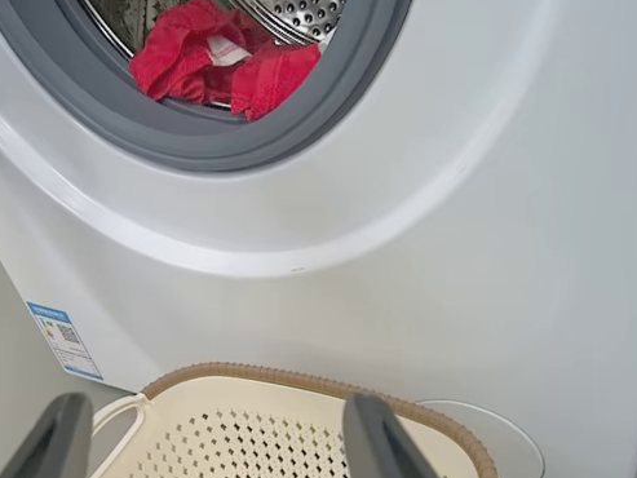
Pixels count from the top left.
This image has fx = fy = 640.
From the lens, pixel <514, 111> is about 339 mm away.
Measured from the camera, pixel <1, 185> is 562 mm away.
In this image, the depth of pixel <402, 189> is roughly 406 mm.
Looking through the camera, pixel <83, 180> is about 532 mm away.
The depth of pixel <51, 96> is 496 mm.
